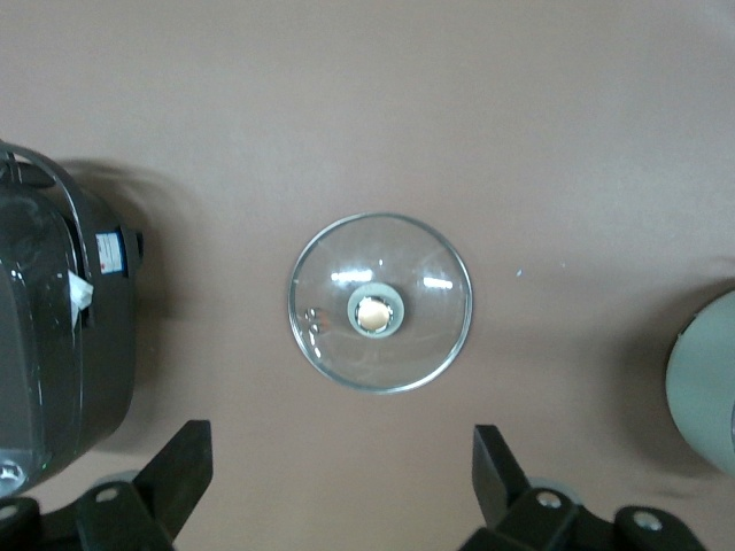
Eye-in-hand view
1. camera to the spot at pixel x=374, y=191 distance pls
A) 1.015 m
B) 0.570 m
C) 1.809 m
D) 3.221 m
B)
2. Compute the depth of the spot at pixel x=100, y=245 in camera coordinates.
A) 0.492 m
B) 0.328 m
A)
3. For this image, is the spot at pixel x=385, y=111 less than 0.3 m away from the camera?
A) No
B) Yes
A)
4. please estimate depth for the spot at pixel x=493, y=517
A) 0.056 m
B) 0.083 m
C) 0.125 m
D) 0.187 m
C)
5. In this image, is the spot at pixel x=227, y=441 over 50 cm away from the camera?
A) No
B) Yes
B)
